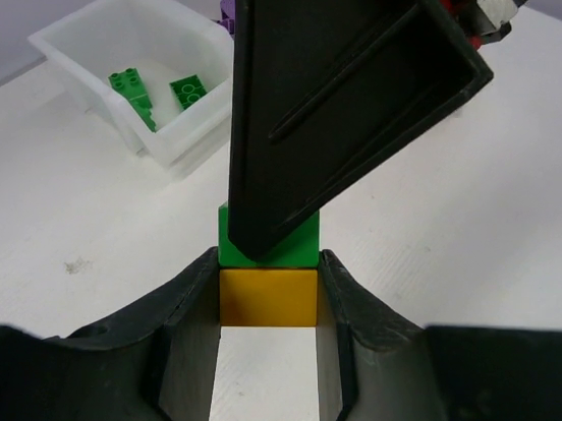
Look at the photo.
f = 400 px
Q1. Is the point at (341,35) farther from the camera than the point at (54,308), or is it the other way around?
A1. the point at (54,308)

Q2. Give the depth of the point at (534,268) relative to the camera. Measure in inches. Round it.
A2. 13 inches

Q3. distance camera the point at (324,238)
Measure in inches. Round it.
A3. 14 inches

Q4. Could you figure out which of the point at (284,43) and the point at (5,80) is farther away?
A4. the point at (5,80)

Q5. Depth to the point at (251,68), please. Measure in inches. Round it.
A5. 4 inches

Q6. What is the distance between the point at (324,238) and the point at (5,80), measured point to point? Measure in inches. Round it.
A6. 16 inches

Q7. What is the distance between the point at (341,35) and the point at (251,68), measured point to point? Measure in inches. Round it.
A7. 1 inch

